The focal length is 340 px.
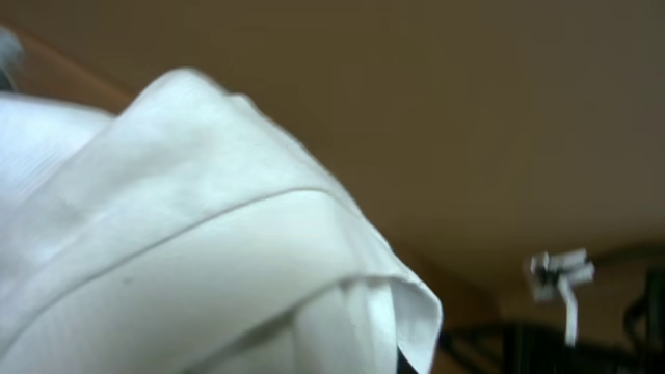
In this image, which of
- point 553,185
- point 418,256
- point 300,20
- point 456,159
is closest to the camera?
point 300,20

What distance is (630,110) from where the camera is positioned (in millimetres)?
459

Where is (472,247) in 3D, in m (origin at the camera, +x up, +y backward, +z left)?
(-0.135, -0.754, -0.313)

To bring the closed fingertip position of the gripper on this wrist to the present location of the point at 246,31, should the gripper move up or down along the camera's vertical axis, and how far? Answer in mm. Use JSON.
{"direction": "up", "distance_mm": 205}

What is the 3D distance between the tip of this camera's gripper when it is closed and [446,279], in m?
0.786

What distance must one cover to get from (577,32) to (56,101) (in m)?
0.572

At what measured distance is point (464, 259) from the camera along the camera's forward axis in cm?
79.3

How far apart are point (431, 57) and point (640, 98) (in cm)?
29.6

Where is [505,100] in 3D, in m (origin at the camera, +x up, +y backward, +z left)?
(0.116, -0.444, -0.229)

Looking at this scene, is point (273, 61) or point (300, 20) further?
point (273, 61)

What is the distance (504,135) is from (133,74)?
1.663 ft

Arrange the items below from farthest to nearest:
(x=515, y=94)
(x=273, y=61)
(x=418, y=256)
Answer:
(x=418, y=256), (x=515, y=94), (x=273, y=61)

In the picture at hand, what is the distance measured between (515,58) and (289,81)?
0.273 metres

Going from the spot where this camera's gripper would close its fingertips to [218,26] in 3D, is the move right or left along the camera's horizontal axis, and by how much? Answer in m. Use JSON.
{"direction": "left", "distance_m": 0.123}

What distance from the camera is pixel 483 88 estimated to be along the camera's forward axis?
431 mm

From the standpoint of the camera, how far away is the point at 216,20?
14.18 inches

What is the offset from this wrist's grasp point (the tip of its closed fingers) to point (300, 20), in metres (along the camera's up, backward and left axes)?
(0.214, -0.267, 0.034)

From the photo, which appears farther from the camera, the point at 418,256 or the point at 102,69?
the point at 418,256

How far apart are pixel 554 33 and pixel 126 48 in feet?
1.590

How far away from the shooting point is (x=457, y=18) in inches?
14.21

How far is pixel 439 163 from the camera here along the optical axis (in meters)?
0.541

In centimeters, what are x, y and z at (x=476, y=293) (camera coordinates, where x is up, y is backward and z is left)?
(-28.2, -89.3, -38.2)

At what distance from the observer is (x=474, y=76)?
41.7cm

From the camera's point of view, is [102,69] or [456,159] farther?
[456,159]

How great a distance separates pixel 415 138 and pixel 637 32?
0.272m

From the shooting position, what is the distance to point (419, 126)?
480mm

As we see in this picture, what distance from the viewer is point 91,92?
387mm
